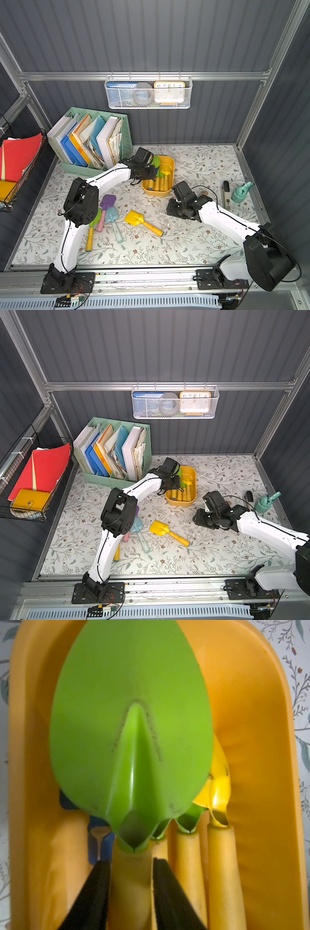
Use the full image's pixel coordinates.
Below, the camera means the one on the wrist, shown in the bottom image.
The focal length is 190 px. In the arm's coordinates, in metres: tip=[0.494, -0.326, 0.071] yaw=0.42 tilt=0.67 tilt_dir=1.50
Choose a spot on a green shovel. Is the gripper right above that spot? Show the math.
Green shovel: pixel (130, 712)
Spot straight below the gripper: (128, 869)
Gap right in the image ≈ -0.009 m
Gap up in the image ≈ 0.066 m
Image right, in the arm's axes = (cos(yaw), sin(yaw)) = (cos(0.42), sin(0.42)) = (0.913, 0.408)
Image up, in the arm's axes = (-sin(yaw), cos(yaw)) = (-0.408, 0.913)
Move = gap right * image right + gap up * image up = -0.009 * (0.913, 0.408) + 0.066 * (-0.408, 0.913) = (-0.035, 0.057) m
New position = tip + move = (0.494, -0.326) + (-0.035, 0.057) = (0.459, -0.269) m
Distance to move = sqrt((-0.035)^2 + 0.057^2) = 0.067 m
Lined up (within 0.02 m)? 0.067 >= 0.02, so no
